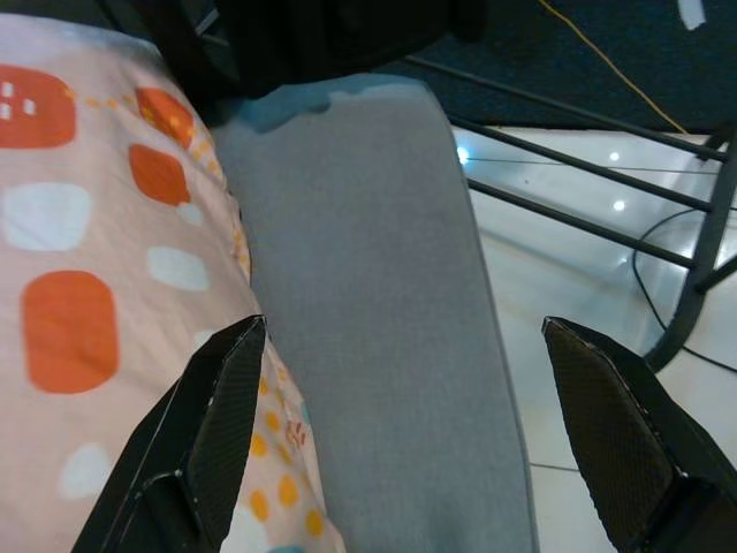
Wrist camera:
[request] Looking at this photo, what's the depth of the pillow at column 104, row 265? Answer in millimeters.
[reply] Around 294 mm.
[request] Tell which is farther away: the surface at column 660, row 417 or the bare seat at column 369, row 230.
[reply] The bare seat at column 369, row 230.
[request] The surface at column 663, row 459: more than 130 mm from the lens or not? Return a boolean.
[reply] False
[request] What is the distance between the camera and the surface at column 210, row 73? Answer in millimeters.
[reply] Around 512 mm.
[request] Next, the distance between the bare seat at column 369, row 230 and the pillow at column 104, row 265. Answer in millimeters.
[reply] Around 269 mm.
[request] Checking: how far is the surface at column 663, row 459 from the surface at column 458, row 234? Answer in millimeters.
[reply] Around 440 mm.
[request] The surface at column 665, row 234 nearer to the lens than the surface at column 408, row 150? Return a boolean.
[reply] False
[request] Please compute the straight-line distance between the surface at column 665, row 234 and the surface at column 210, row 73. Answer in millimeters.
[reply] Around 874 mm.
